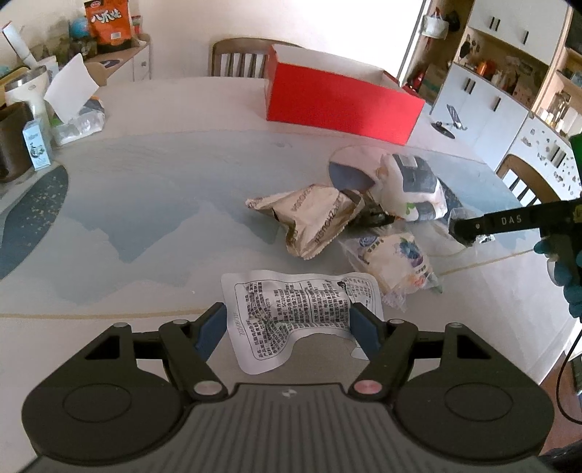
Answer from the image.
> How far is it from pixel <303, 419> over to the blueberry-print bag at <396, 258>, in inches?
about 7.4in
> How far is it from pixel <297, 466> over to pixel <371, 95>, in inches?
about 19.1in
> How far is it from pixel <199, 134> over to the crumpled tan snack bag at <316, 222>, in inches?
about 10.2in
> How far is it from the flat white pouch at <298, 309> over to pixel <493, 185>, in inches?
about 24.8in
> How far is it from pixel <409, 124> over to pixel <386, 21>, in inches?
about 42.2in
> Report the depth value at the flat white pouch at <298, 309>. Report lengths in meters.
about 0.147m
